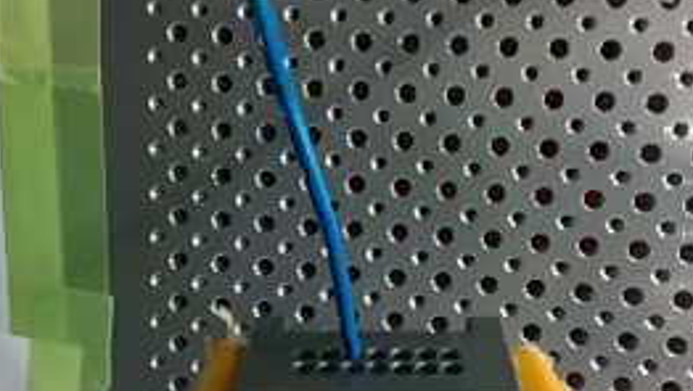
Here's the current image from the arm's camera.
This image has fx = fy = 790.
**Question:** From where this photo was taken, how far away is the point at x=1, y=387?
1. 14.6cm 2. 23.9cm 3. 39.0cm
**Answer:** 3

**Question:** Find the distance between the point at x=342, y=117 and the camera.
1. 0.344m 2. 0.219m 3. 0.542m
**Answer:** 1

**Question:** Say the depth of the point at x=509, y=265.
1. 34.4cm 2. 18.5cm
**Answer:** 1

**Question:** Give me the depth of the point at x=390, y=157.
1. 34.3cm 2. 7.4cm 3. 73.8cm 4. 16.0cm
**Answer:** 1

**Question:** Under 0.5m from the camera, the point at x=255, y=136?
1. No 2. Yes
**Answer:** 2

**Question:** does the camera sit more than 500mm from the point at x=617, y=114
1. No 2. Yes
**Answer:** 1

